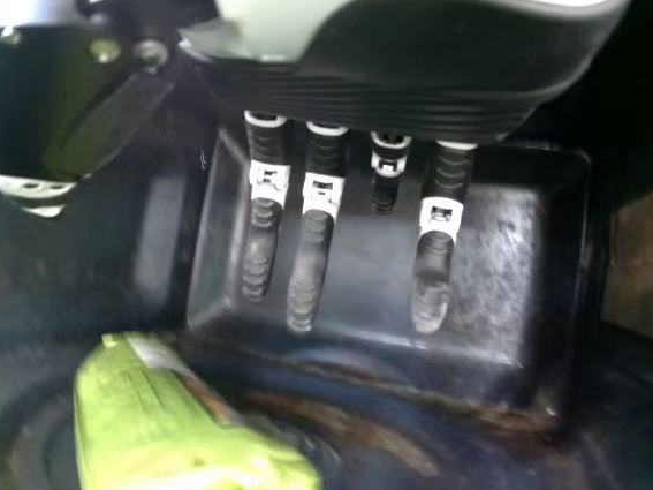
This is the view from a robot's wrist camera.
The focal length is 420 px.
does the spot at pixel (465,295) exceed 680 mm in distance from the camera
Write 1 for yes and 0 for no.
0
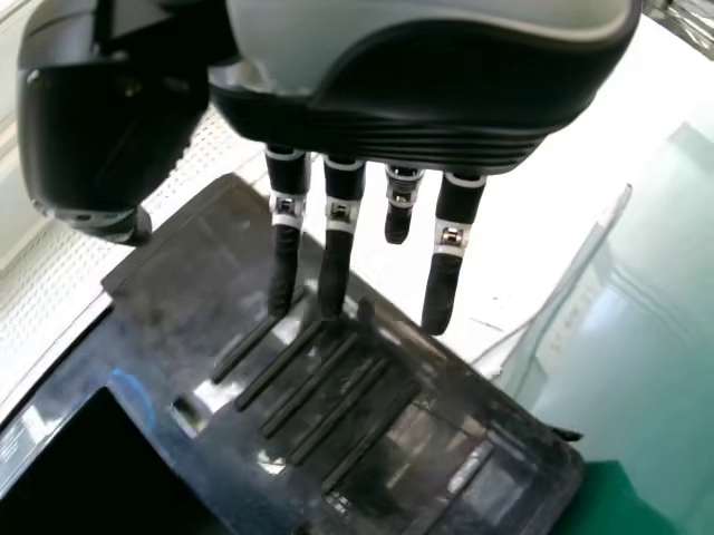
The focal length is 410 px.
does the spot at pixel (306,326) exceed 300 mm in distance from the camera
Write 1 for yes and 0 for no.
0
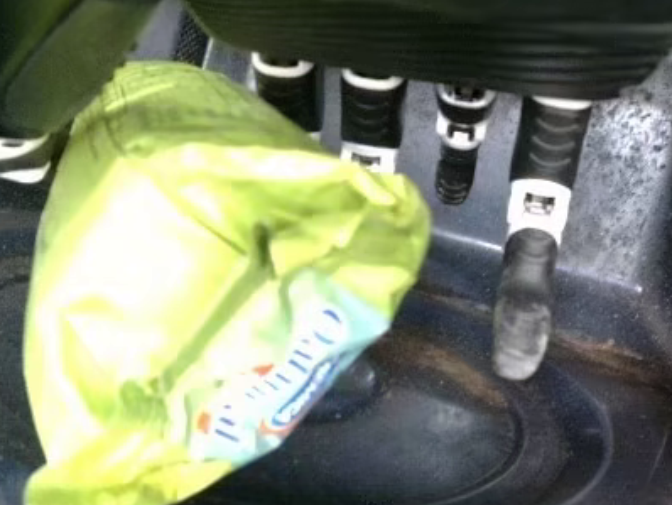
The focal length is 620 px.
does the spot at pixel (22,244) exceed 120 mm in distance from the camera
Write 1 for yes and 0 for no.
1
